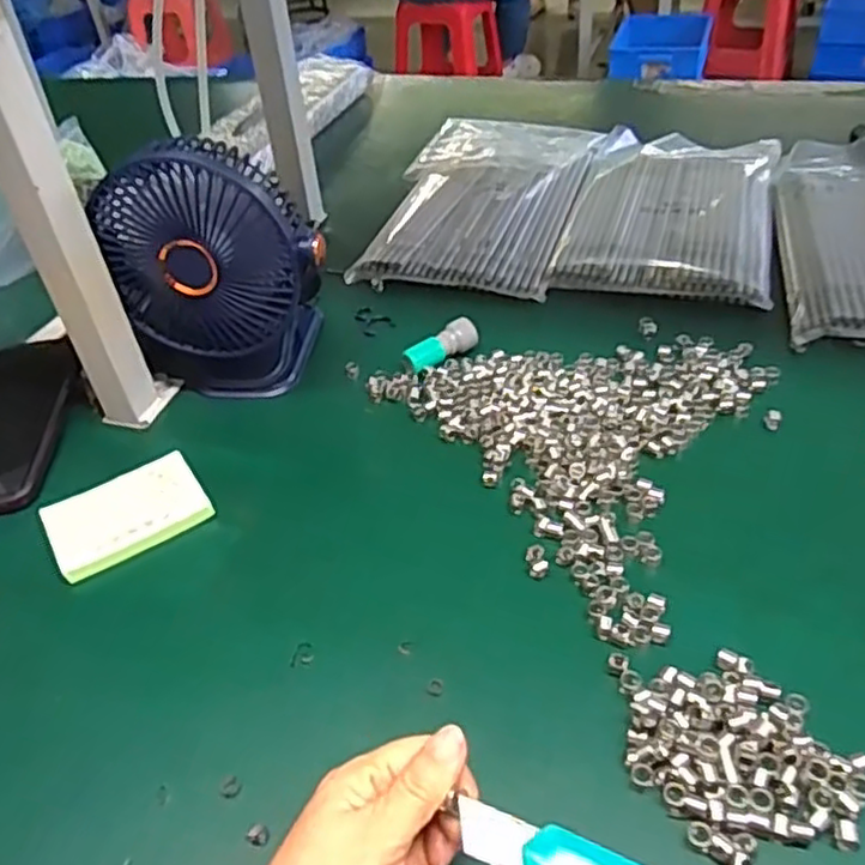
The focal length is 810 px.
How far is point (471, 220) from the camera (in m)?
0.797
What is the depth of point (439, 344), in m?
0.612
